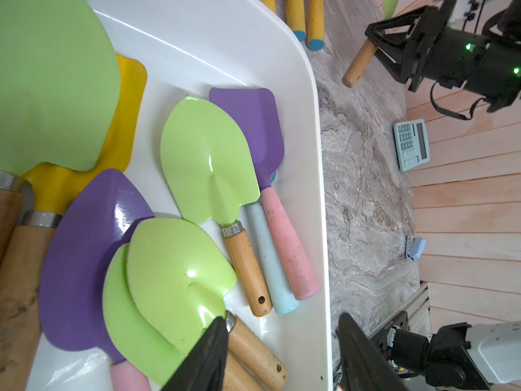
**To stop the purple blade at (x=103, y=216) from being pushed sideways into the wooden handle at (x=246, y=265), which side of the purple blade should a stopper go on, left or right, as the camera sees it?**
right

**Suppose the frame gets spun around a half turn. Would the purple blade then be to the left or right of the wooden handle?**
right

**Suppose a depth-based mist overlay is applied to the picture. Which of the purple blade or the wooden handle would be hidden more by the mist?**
the wooden handle

